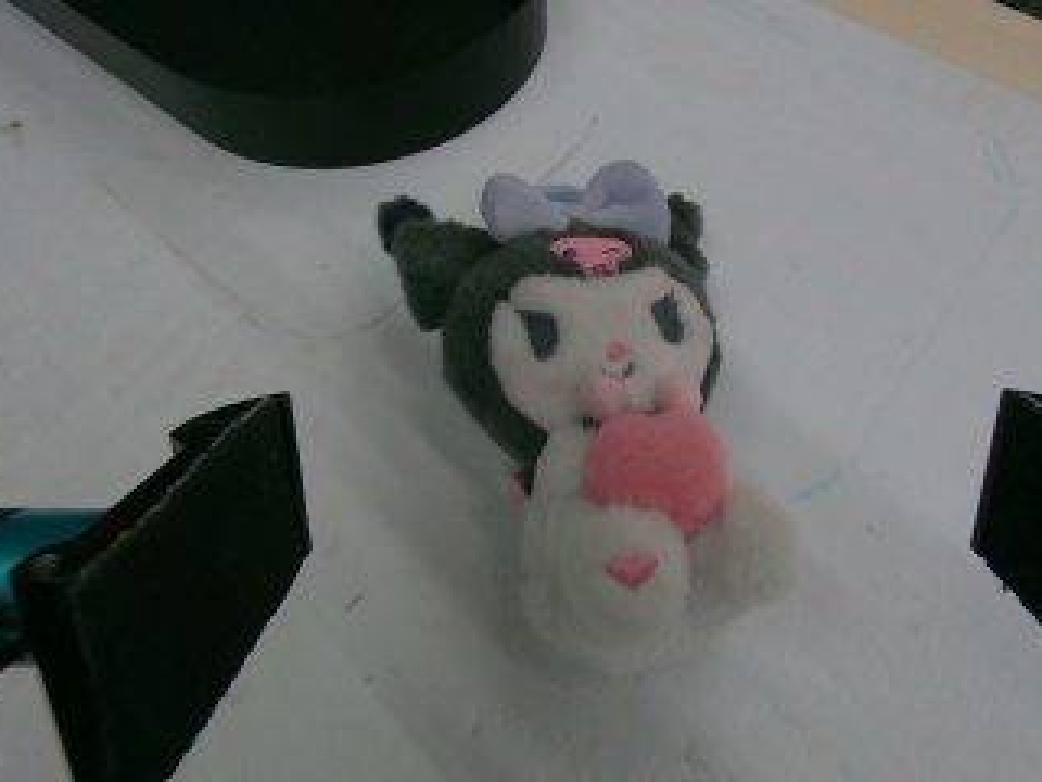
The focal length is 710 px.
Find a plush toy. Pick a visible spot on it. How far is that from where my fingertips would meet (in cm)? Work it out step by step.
Where the fingertips would meet: pixel (618, 445), depth ≈ 11.2 cm
Plush toy: pixel (561, 294), depth ≈ 14.9 cm
Forward = object depth - fingertip depth = 14.9 - 11.2 = 3.7 cm
Right of the fingertips ≈ -0.9 cm
Down from the fingertips ≈ -2.9 cm
Distance = √(forward² + right² + down²) = √(3.7² + (-0.9)² + (-2.9)²) = 4.8 cm
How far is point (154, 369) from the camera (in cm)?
20.2
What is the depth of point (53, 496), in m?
0.184
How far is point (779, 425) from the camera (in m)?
0.194
